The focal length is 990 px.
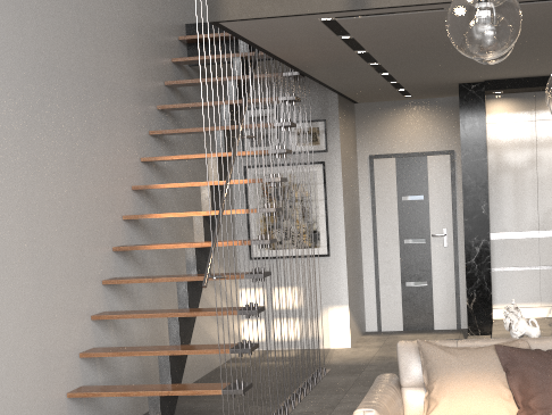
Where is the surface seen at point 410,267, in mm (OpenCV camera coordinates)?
(1563, 698, 11459)

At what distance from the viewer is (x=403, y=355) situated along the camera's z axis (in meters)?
5.25

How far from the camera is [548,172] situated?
1008cm

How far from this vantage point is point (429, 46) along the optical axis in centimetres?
728

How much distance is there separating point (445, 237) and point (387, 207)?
29.5 inches

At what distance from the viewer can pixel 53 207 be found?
6.49m

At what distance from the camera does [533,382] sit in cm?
478

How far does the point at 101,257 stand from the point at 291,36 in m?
2.06

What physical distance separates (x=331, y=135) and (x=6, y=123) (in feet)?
16.3

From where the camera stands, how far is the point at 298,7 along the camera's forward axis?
19.0 ft

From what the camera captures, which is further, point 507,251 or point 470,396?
point 507,251

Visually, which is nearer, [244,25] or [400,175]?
[244,25]

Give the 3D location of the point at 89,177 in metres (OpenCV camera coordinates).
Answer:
(-1.29, -0.19, 7.06)

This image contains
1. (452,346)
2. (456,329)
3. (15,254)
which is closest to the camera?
(452,346)

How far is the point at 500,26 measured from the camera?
305 cm

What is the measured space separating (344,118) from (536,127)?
2.04 m

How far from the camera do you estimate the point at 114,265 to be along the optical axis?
7.37 metres

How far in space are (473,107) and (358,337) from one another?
9.36 ft

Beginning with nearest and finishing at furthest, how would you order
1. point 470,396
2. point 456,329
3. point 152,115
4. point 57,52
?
point 470,396, point 57,52, point 152,115, point 456,329

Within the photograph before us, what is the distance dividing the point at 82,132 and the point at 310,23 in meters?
1.87

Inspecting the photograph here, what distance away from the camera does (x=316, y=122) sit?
10455 millimetres

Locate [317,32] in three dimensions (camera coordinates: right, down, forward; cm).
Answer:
(27, -110, 646)

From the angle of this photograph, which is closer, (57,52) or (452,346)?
(452,346)
